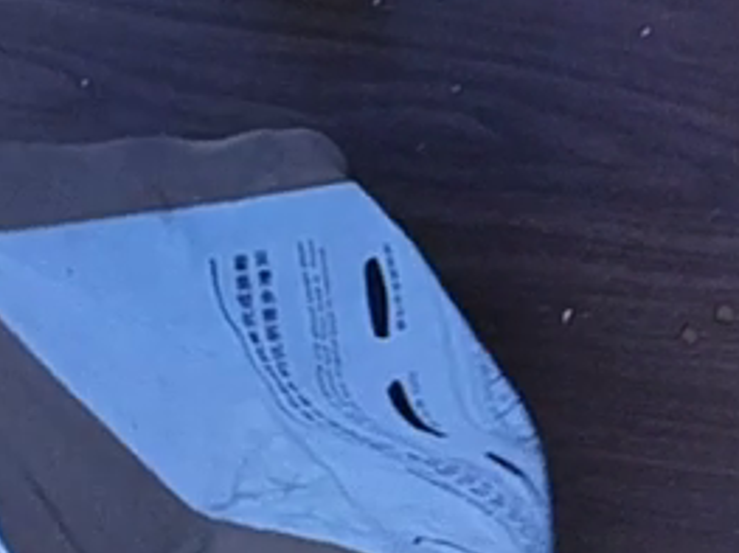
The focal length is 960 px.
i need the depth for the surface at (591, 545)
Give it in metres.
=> 0.401 metres from the camera.
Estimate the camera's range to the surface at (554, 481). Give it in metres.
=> 0.407 metres.
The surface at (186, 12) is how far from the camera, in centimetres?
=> Maybe 45.7 centimetres.
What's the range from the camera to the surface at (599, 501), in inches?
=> That's 16.0 inches.
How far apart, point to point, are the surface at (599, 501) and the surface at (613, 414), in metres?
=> About 0.039 metres apart.
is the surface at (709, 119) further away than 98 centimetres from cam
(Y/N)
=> N.
